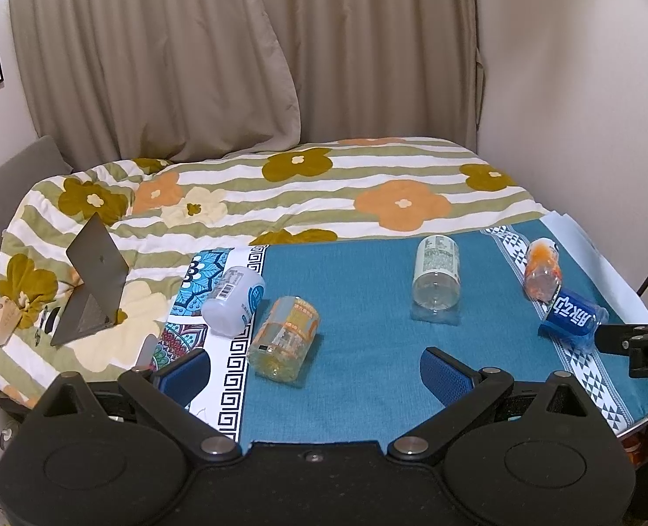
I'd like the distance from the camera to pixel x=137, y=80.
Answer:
Approximately 115.6 centimeters.
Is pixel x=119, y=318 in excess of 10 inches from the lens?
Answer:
Yes
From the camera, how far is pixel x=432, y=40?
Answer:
About 122.2 centimeters from the camera.
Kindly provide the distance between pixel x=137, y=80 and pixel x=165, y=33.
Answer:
Approximately 25.6 centimeters.
